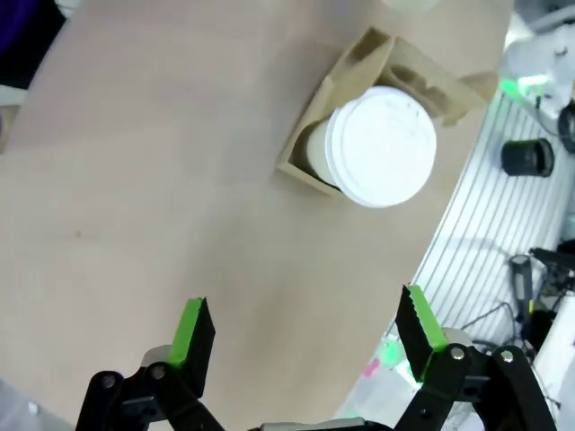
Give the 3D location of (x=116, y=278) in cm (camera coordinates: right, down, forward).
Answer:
(-22.0, 7.6, 37.6)

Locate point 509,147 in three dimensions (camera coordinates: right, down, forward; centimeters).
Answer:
(47.9, -15.6, 57.5)

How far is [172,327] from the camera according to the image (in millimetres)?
393

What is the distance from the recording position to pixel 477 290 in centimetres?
61.9

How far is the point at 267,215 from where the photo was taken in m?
0.397

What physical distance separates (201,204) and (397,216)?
0.255 meters

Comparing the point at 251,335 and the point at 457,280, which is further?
the point at 457,280

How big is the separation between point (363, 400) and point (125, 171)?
0.580 meters

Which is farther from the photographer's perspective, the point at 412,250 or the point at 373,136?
the point at 412,250

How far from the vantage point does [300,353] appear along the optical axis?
42.2 cm

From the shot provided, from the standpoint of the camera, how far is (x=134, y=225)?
1.227 ft

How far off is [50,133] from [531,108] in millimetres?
934

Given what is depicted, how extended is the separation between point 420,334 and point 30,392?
60.1 centimetres

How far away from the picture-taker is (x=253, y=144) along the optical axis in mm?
385

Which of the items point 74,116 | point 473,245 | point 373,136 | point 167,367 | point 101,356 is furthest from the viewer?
point 473,245

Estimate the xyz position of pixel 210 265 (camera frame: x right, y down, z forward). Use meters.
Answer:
(-0.095, 0.056, 0.393)

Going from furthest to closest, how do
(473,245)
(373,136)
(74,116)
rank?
(473,245)
(74,116)
(373,136)

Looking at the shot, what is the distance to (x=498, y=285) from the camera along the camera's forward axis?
62.8 cm

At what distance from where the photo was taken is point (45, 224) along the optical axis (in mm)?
353

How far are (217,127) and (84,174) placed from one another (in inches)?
7.21

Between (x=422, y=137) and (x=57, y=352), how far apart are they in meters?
0.532

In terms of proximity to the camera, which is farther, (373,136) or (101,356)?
(101,356)

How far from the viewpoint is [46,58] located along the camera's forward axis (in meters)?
0.325
